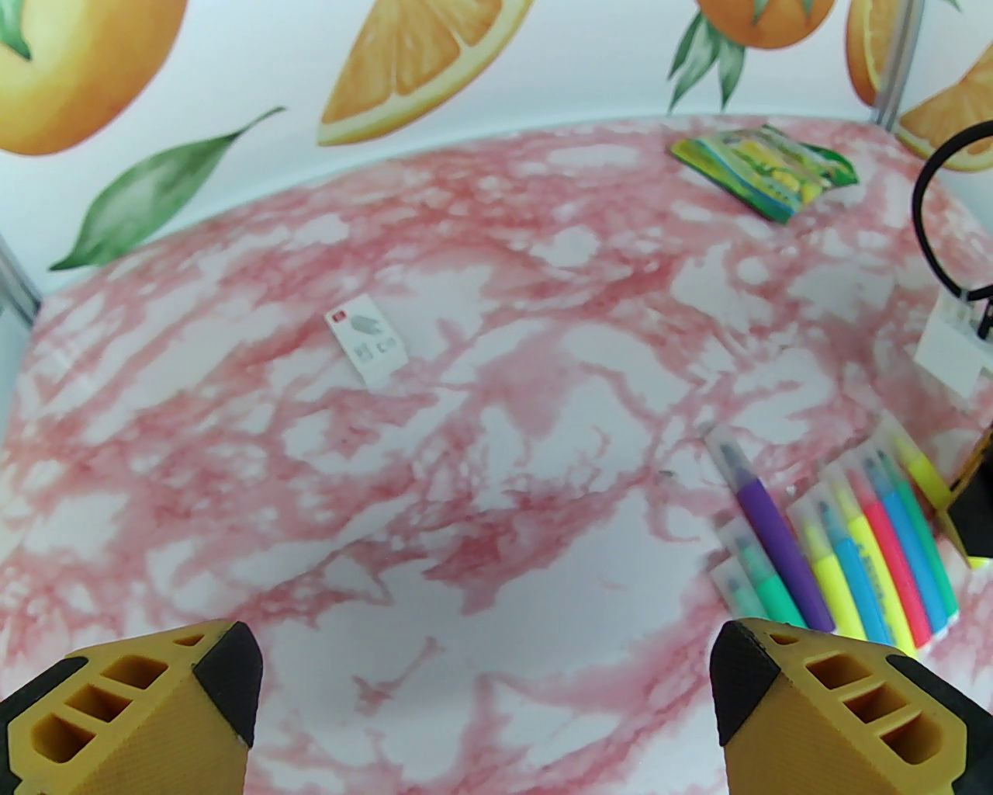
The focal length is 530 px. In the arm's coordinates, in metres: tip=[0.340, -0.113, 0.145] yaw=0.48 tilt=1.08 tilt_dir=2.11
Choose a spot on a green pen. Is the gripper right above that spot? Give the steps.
Green pen: pixel (735, 534)
Going straight down, the gripper lands at: (488, 683)
Error right in the picture ≈ 0.123 m
Error up in the picture ≈ 0.058 m
Picture right, in the arm's axes = (cos(yaw), sin(yaw)) = (cos(0.48), sin(0.48)) = (0.887, 0.462)
Picture up, in the arm's axes = (-sin(yaw), cos(yaw)) = (-0.462, 0.887)
Move = error right × picture right + error up × picture up = 0.123 × (0.887, 0.462) + 0.058 × (-0.462, 0.887) = (0.082, 0.108) m
New position = tip + move = (0.340, -0.113) + (0.082, 0.108) = (0.422, -0.005) m
Length of the move = √(0.082² + 0.108²) = 0.136 m
Lined up (within 0.02 m)? 0.136 ≥ 0.02, so no
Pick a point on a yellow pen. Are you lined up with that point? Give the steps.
Yellow pen: pixel (859, 528)
Going straight down, the gripper lands at: (488, 683)
Error right in the picture ≈ 0.200 m
Error up in the picture ≈ 0.047 m
Picture right, in the arm's axes = (cos(yaw), sin(yaw)) = (cos(0.48), sin(0.48)) = (0.887, 0.462)
Picture up, in the arm's axes = (-sin(yaw), cos(yaw)) = (-0.462, 0.887)
Move = error right × picture right + error up × picture up = 0.200 × (0.887, 0.462) + 0.047 × (-0.462, 0.887) = (0.156, 0.134) m
New position = tip + move = (0.340, -0.113) + (0.156, 0.134) = (0.496, 0.021) m
Length of the move = √(0.156² + 0.134²) = 0.206 m
Lined up (within 0.02 m)? 0.206 ≥ 0.02, so no
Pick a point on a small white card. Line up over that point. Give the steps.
Small white card: pixel (367, 338)
Going straight down, the gripper lands at: (488, 683)
Error right in the picture ≈ -0.064 m
Error up in the picture ≈ 0.185 m
Picture right, in the arm's axes = (cos(yaw), sin(yaw)) = (cos(0.48), sin(0.48)) = (0.887, 0.462)
Picture up, in the arm's axes = (-sin(yaw), cos(yaw)) = (-0.462, 0.887)
Move = error right × picture right + error up × picture up = -0.064 × (0.887, 0.462) + 0.185 × (-0.462, 0.887) = (-0.142, 0.135) m
New position = tip + move = (0.340, -0.113) + (-0.142, 0.135) = (0.198, 0.022) m
Length of the move = √((-0.142)² + 0.135²) = 0.196 m
Already lined up (within 0.02 m)? 0.196 ≥ 0.02, so no
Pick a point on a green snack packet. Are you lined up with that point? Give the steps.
Green snack packet: pixel (773, 172)
Going straight down, the gripper lands at: (488, 683)
Error right in the picture ≈ 0.255 m
Error up in the picture ≈ 0.342 m
Picture right, in the arm's axes = (cos(yaw), sin(yaw)) = (cos(0.48), sin(0.48)) = (0.887, 0.462)
Picture up, in the arm's axes = (-sin(yaw), cos(yaw)) = (-0.462, 0.887)
Move = error right × picture right + error up × picture up = 0.255 × (0.887, 0.462) + 0.342 × (-0.462, 0.887) = (0.068, 0.421) m
New position = tip + move = (0.340, -0.113) + (0.068, 0.421) = (0.408, 0.308) m
Length of the move = √(0.068² + 0.421²) = 0.426 m
Lined up (within 0.02 m)? 0.426 ≥ 0.02, so no
